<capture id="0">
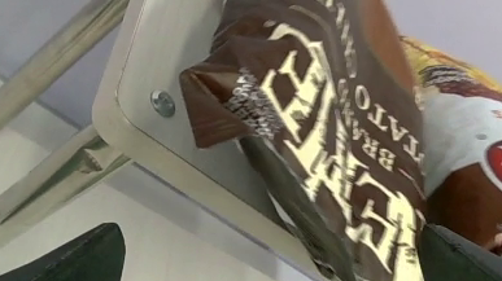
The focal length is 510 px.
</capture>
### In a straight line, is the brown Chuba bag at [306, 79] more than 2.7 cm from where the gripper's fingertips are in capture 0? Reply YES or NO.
YES

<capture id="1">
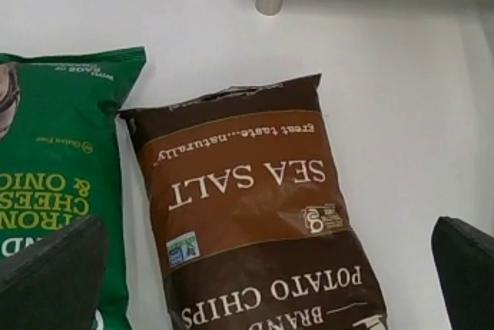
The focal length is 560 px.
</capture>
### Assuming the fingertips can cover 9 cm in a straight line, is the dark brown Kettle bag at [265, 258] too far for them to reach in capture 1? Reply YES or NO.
YES

